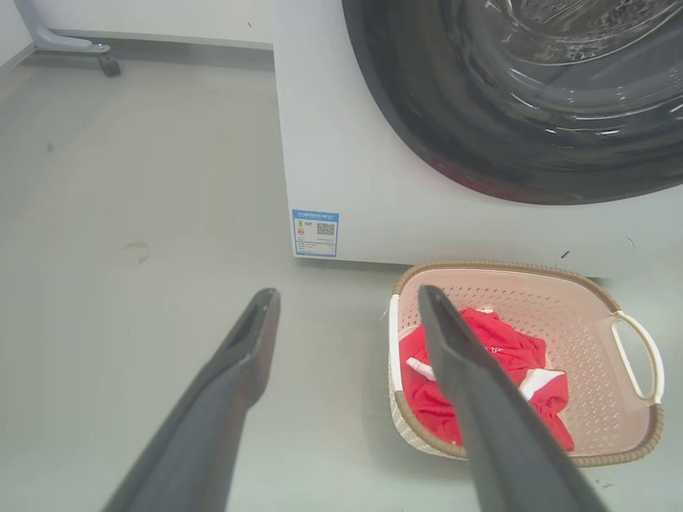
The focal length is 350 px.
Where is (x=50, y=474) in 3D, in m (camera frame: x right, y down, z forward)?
(-0.358, 0.268, 0.407)

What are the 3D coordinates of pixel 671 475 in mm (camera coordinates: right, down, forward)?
(462, 307, 429)

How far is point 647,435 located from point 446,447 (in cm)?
21.6

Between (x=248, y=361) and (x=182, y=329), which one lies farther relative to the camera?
(x=182, y=329)

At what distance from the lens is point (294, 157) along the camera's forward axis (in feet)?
1.388

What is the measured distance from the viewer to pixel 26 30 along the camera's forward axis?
36.71 inches

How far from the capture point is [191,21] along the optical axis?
940 mm

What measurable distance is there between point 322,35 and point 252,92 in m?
0.734

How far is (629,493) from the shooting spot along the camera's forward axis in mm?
415

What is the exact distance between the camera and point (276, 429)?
0.452 m

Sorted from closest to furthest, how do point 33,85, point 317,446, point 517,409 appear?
point 517,409, point 317,446, point 33,85

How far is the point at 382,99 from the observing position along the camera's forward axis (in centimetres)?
32.4

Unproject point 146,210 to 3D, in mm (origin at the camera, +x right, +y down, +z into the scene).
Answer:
(-371, -86, 678)

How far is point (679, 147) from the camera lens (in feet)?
0.988

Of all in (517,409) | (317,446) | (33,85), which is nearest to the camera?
(517,409)

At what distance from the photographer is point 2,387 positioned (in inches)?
18.33

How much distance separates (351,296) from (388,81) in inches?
13.89

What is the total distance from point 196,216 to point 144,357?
28.0 centimetres

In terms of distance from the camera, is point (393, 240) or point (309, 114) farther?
point (393, 240)

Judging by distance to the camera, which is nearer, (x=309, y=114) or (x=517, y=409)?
(x=517, y=409)

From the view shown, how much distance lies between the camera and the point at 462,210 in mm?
473

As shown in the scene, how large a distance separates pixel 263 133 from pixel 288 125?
50.5cm

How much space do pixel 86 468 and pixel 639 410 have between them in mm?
654
